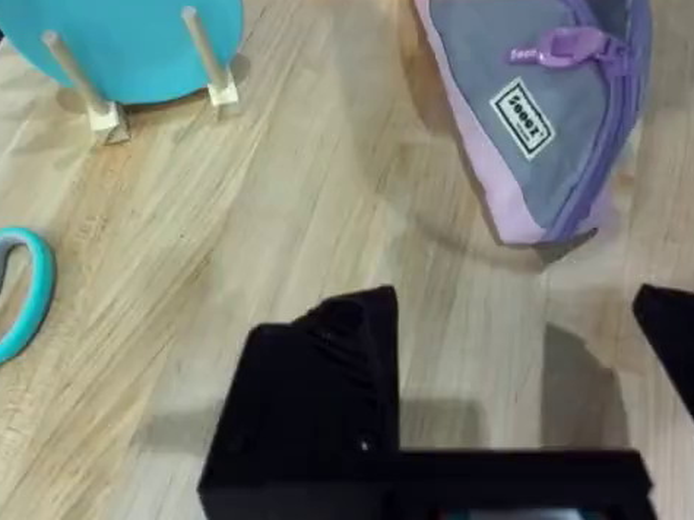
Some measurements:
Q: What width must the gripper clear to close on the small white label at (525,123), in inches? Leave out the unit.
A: 0.7
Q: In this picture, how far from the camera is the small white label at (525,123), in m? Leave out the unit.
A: 0.282
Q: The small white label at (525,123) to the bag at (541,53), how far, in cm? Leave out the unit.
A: 3.5
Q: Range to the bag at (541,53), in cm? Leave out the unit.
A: 26.3
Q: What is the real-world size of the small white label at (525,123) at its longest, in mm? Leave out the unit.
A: 39
